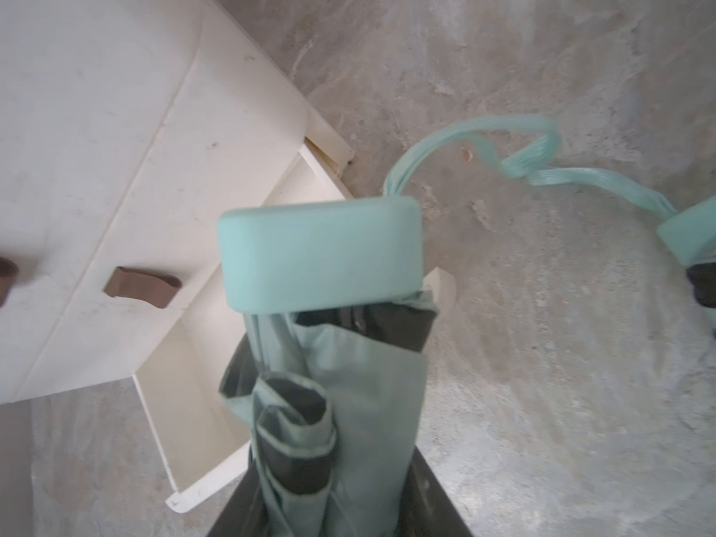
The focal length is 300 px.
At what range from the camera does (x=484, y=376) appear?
21.0 centimetres

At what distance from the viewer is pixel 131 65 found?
0.350 feet

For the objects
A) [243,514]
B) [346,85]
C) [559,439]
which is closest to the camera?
[243,514]

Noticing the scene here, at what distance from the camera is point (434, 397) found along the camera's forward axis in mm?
223

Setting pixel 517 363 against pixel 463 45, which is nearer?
pixel 517 363

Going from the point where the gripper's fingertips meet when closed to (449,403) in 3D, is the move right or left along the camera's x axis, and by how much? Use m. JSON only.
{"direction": "right", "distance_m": 0.071}

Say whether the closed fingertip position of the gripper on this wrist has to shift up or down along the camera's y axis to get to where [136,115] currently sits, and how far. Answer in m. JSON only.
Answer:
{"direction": "up", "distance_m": 0.112}

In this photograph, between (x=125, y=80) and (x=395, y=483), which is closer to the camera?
(x=395, y=483)

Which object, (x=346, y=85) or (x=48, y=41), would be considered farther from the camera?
(x=346, y=85)

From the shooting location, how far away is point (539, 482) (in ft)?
0.64

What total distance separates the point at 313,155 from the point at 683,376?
0.23 metres

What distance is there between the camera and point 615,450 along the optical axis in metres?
0.18

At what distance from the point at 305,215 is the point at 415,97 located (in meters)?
0.22

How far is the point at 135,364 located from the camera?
242mm

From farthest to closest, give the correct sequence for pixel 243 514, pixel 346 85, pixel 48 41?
pixel 346 85
pixel 48 41
pixel 243 514

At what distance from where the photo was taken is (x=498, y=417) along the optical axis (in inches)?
8.08

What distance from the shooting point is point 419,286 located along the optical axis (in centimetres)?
7.4

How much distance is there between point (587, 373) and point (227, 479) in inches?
9.88

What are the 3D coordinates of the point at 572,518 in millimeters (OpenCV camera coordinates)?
(130, 142, 186)

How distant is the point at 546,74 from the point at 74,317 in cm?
32.4

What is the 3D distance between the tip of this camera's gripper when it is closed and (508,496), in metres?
0.17

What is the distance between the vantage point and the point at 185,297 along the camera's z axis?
0.21 m

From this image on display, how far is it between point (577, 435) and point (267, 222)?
0.22 m

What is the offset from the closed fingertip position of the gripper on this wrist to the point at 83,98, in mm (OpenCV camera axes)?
(-91, -112, 10)

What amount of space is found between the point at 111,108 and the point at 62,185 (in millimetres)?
37

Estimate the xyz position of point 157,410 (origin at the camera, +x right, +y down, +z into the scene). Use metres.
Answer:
(-0.183, 0.120, 0.255)

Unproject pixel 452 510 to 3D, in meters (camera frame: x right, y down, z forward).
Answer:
(0.021, 0.050, 0.066)
